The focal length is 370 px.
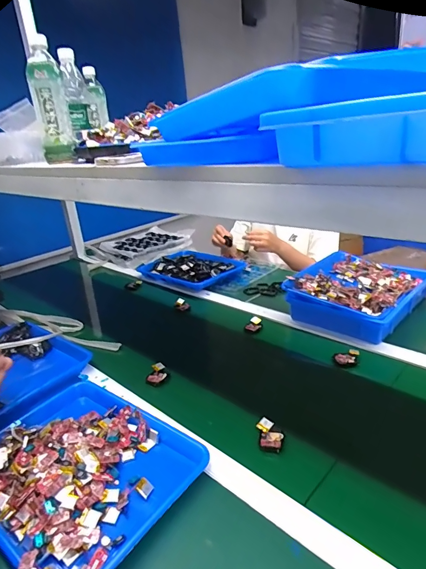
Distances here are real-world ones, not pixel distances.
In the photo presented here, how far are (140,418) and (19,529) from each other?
204 mm

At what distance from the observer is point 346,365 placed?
726 mm

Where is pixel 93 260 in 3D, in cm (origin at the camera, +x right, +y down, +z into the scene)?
(-48.8, -10.0, 152.5)

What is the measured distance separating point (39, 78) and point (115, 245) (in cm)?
83.1

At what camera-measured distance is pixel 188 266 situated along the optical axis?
118.6 centimetres

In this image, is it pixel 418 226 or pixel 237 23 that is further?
pixel 237 23

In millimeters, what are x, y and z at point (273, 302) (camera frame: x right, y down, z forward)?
(166, 51, 1027)

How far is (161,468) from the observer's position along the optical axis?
53.3cm

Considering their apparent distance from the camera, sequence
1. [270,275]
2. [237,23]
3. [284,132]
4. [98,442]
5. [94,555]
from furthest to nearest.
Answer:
1. [237,23]
2. [270,275]
3. [98,442]
4. [94,555]
5. [284,132]

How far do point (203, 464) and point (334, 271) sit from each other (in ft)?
2.071

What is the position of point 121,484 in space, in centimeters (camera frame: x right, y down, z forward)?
(-12.6, 27.5, 51.3)

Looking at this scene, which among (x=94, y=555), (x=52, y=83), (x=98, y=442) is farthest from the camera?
(x=52, y=83)

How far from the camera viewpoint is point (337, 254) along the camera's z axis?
1.053 meters

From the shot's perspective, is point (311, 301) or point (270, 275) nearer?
point (311, 301)

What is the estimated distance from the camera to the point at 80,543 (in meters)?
0.440

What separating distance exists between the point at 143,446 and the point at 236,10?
257.1cm

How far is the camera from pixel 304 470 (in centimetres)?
51.9

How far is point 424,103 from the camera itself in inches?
9.00

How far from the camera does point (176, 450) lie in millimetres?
550

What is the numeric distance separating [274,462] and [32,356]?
58.1 cm

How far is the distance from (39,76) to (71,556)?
733 millimetres

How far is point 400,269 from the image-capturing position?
98.4cm

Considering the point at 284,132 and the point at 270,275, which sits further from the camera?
the point at 270,275
